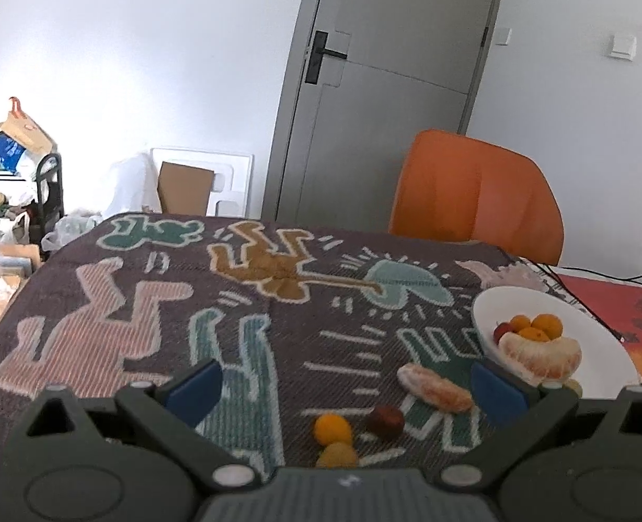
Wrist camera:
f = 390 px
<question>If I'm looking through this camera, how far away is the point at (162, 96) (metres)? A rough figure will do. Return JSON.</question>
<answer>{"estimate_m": 1.48}</answer>
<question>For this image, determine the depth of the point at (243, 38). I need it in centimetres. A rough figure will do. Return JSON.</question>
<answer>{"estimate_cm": 142}</answer>
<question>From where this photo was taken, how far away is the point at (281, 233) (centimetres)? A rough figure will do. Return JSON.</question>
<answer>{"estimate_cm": 52}</answer>
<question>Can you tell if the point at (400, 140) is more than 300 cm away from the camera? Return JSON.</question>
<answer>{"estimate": false}</answer>
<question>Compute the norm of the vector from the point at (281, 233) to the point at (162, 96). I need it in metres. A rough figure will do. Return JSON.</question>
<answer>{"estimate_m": 1.33}</answer>
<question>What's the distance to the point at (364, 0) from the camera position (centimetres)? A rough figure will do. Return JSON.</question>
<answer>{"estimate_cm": 139}</answer>
